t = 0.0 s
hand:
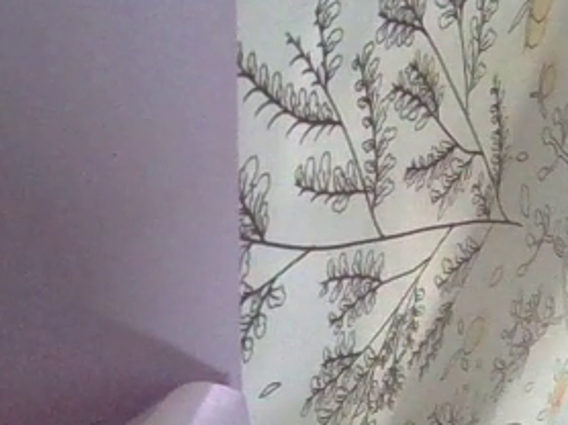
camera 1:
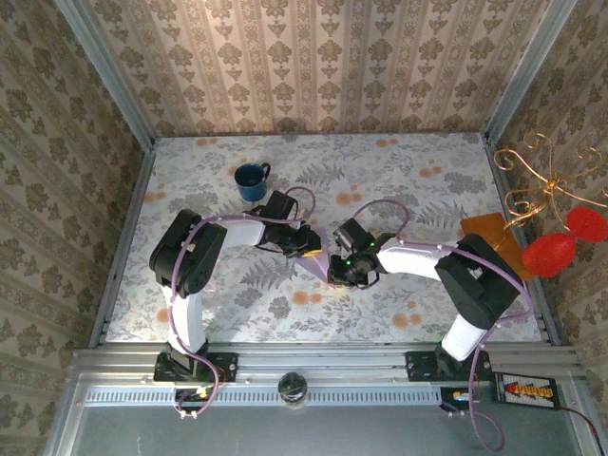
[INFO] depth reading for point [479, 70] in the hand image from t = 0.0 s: 5.8 inches
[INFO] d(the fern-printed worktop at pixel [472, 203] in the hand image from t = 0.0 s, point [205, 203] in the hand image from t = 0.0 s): 3.2 inches
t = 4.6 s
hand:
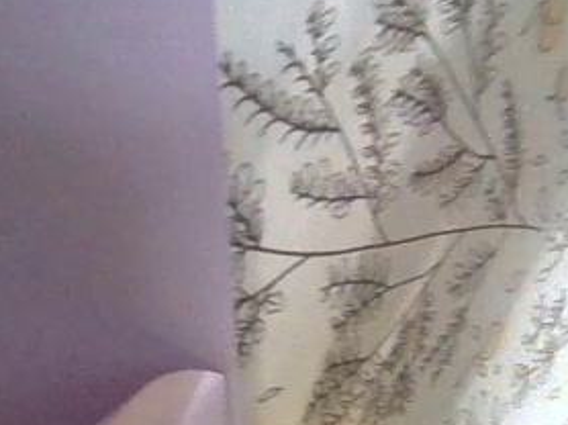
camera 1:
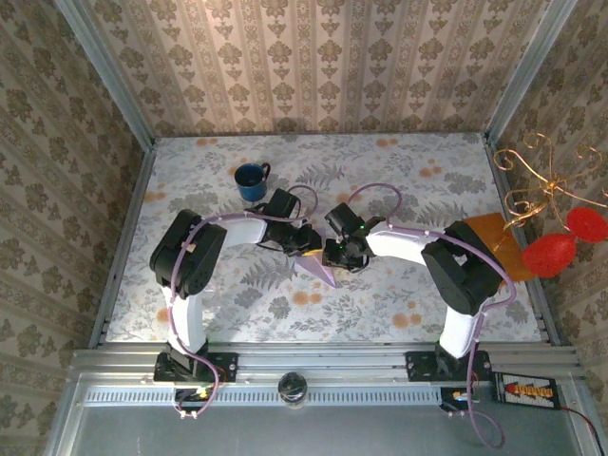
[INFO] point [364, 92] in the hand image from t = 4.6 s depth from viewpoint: 4.6 inches
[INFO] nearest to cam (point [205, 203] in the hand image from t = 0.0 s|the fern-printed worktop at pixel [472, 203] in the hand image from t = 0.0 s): Point [205, 203] in the hand image from t = 0.0 s
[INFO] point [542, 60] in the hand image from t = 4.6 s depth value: 6.3 inches
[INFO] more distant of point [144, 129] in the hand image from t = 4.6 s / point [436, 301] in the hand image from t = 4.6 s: Point [436, 301] in the hand image from t = 4.6 s
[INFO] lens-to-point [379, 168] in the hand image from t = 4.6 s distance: 4.9 inches
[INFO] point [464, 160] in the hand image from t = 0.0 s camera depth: 6.0 inches
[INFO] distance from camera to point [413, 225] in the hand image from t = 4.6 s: 5.4 inches
